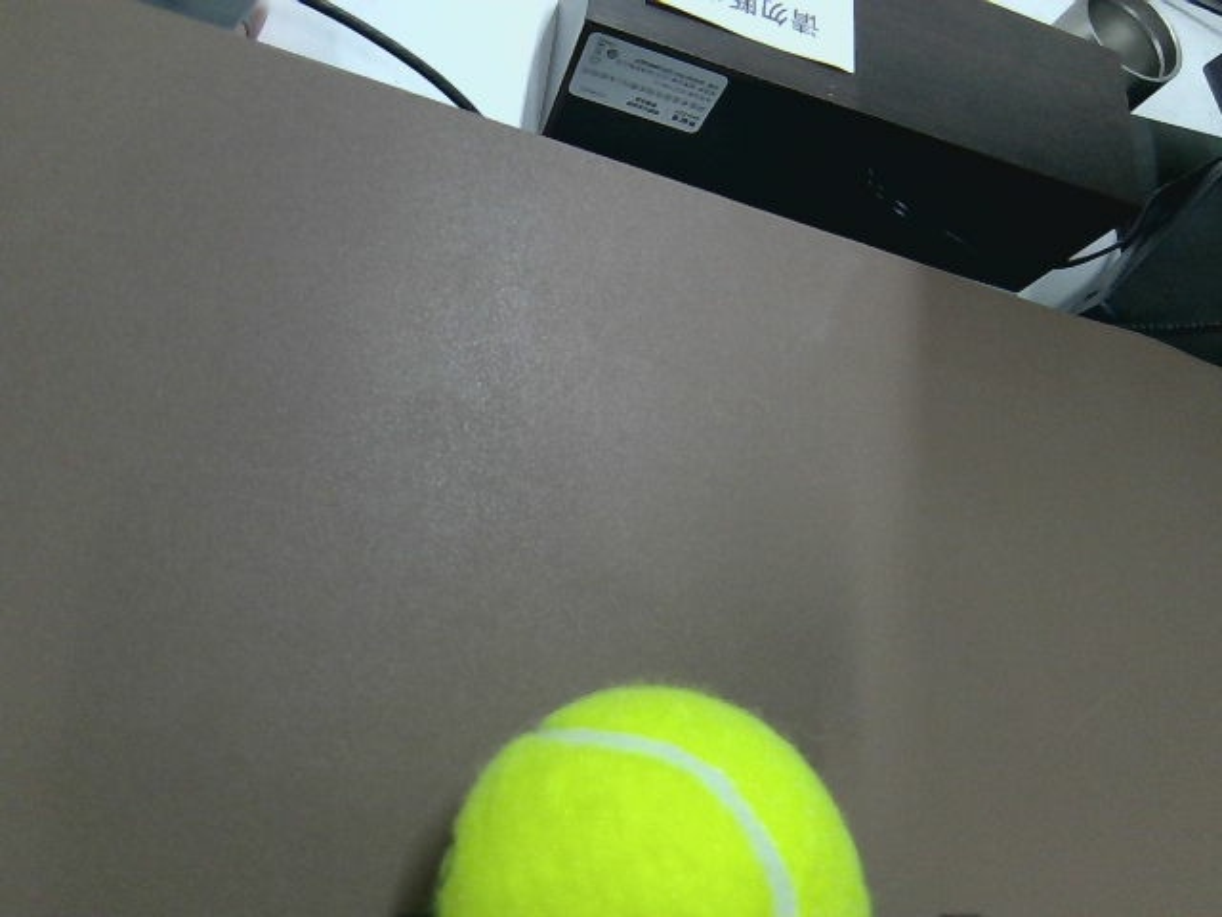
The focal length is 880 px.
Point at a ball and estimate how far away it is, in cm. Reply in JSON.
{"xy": [652, 801], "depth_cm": 12.0}
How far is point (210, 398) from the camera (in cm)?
17.5
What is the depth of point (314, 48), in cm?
32.5
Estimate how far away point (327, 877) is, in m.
0.155
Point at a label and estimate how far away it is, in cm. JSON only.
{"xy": [646, 85], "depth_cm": 31.0}
